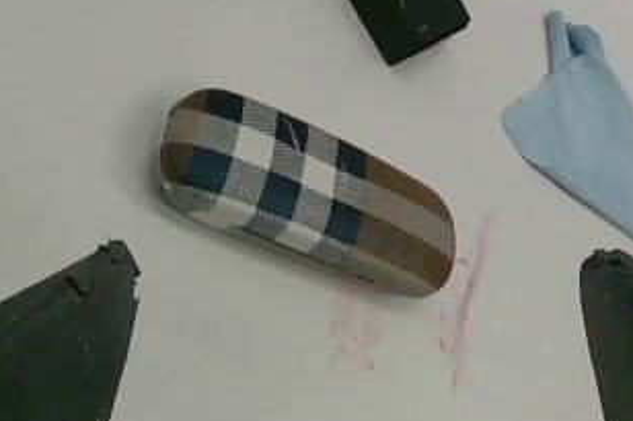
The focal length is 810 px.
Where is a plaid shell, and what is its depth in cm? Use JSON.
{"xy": [255, 171], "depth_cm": 35.0}
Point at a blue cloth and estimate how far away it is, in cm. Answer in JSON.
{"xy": [576, 126], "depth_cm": 55.2}
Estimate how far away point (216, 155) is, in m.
0.343
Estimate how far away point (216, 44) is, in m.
0.407
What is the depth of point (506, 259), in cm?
47.5
